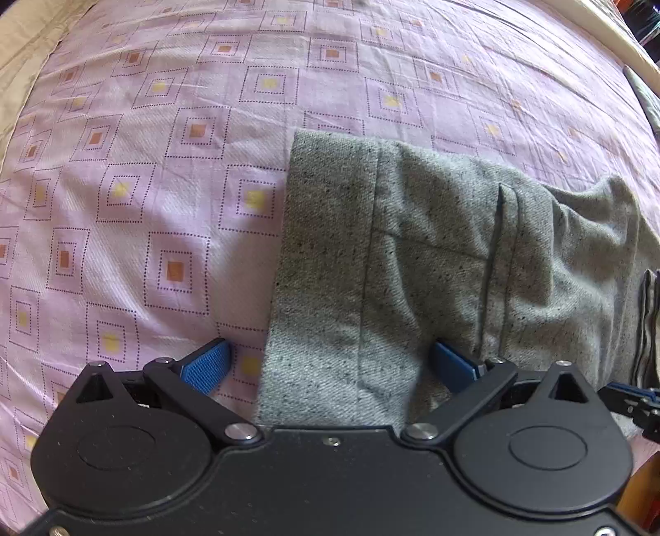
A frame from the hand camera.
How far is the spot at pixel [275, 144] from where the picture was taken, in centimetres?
16.3 cm
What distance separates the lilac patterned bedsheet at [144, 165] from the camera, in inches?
5.9 in
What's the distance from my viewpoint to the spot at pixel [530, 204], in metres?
0.141 m
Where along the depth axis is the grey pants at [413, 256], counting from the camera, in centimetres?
13.0 cm
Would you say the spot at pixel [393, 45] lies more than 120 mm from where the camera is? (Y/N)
Y
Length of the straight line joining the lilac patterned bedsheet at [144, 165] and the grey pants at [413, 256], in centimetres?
15.7 cm
